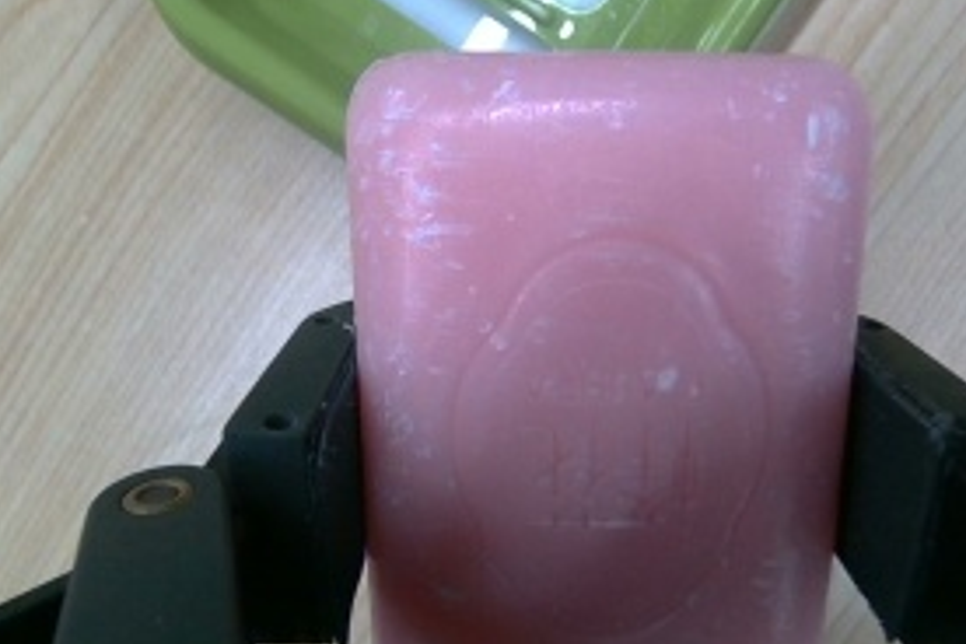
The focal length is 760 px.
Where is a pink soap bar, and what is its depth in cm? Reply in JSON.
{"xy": [607, 197], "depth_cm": 6.4}
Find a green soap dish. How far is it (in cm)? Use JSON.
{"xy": [285, 1], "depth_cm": 13.6}
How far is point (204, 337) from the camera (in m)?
0.163
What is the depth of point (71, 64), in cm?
15.6
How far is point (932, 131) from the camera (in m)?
0.143
